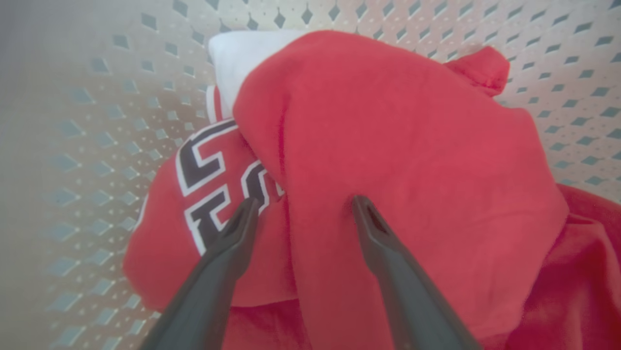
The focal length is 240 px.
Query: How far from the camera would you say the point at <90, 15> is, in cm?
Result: Somewhere near 9.5 centimetres.
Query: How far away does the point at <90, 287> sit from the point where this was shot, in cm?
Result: Approximately 11.4 centimetres.
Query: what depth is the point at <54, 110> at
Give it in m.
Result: Approximately 0.100 metres.
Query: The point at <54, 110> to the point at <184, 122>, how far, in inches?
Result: Looks like 3.4 inches.
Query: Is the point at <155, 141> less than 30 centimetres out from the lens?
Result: Yes.
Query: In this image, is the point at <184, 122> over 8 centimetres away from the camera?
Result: Yes.
